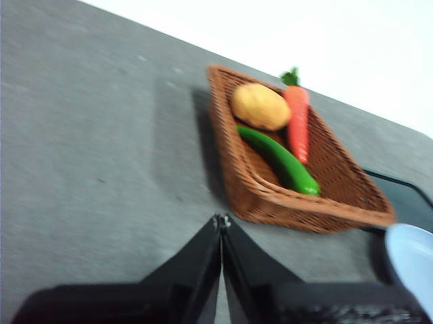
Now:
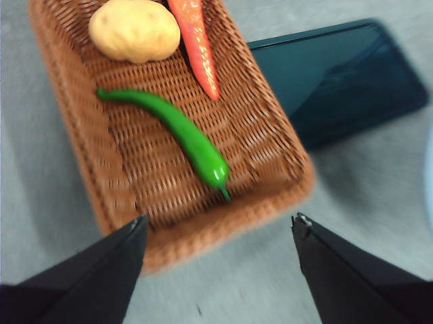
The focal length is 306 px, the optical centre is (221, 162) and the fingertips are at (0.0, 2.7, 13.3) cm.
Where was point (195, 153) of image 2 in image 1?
[293, 173]
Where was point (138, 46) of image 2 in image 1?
[264, 108]
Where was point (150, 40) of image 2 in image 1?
[272, 108]
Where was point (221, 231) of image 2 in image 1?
[316, 204]
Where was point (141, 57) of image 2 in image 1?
[261, 119]
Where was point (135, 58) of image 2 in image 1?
[255, 118]
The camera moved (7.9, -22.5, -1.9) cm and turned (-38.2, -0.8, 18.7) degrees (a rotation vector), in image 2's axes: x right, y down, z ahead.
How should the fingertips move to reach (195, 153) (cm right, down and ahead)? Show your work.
In image 1: (293, 173)
Lens distortion: small
Without the rotation = (293, 173) rotated by (38.2, 0.8, -18.7) degrees = (277, -93)
Disparity in y = -93 - 153 = -246 px
Pixels from centre = -93 - 162 = -255 px
Depth = (focal length * move down - pixels from centre * move ahead) / disparity = (306 * (-22.5) - (-255) * (-1.9)) / (-246) = (-6885 - 484.5) / (-246) = -7369.5 / (-246) = 30.0 cm
Right of the camera = (x - centre x) * depth / focal length = (195 - 221) * 30.0 / 306 = -2.5 cm
Down from the camera = (y - centre y) * depth / focal length = (153 - 162) * 30.0 / 306 = -0.9 cm
From the fingertips = (right, down, depth) - fingertips = (-2.5, -0.9, 30.0) - (0.0, 2.7, 13.3) = (-2.5, -3.6, 16.7) cm
Between the fingers? no
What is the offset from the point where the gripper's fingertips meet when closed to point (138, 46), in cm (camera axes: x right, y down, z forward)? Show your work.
In image 1: (264, 108)
Lens distortion: small
Without the rotation = (264, 108) rotated by (38.2, 0.8, -18.7) degrees = (216, -197)
Disparity in y = -197 - 46 = -243 px
Pixels from centre = -197 - 162 = -359 px
Depth = (focal length * move down - pixels from centre * move ahead) / disparity = (306 * (-22.5) - (-359) * (-1.9)) / (-243) = (-6885 - 682.1) / (-243) = -7567.1 / (-243) = 31.1 cm
Right of the camera = (x - centre x) * depth / focal length = (138 - 221) * 31.1 / 306 = -8.4 cm
Down from the camera = (y - centre y) * depth / focal length = (46 - 162) * 31.1 / 306 = -11.8 cm
From the fingertips = (right, down, depth) - fingertips = (-8.4, -11.8, 31.1) - (0.0, 2.7, 13.3) = (-8.4, -14.5, 17.8) cm
Between the fingers? no
